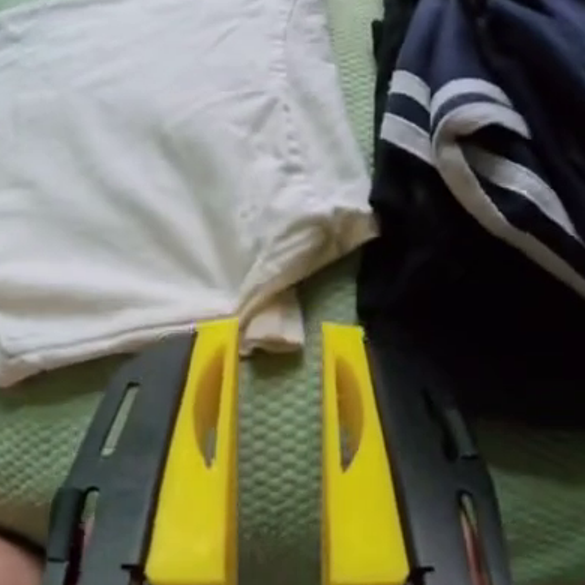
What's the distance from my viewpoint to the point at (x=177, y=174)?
about 22.3 cm

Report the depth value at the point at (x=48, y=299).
about 20.9 cm

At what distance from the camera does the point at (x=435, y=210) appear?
about 16.7 cm

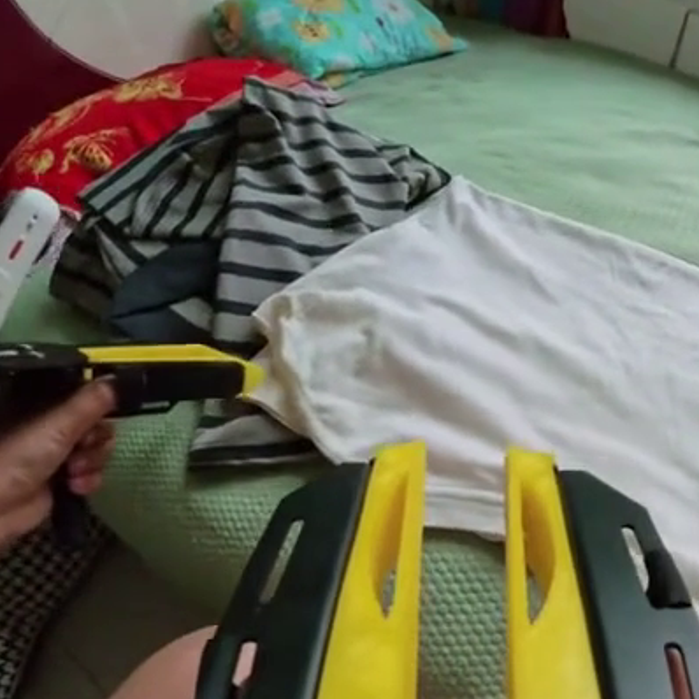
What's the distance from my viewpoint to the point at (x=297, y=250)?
about 45.8 cm

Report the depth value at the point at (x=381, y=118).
about 81.3 cm

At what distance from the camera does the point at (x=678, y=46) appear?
about 108.5 cm

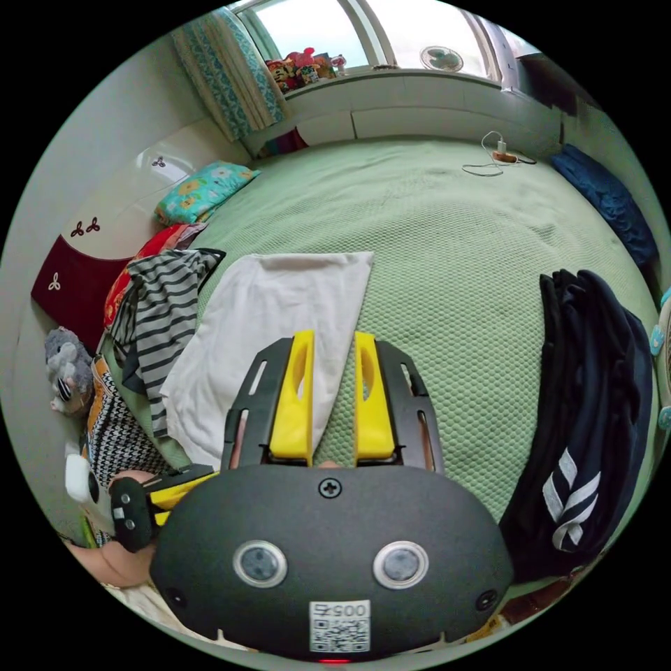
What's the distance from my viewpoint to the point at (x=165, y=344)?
about 30.4 cm

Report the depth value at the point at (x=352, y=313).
about 22.7 cm

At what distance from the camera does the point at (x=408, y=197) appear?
about 32.9 cm

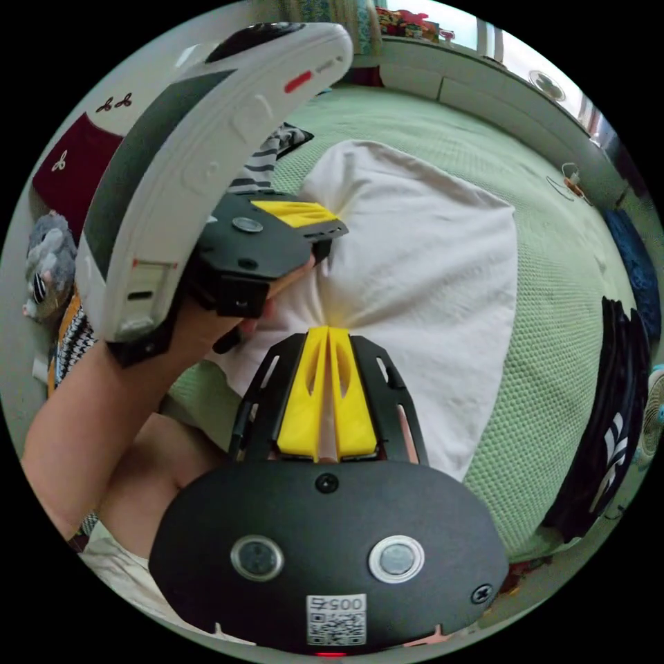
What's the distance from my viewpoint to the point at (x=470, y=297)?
about 14.3 cm

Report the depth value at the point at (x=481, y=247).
about 15.4 cm

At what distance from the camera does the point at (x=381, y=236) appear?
about 16.2 cm

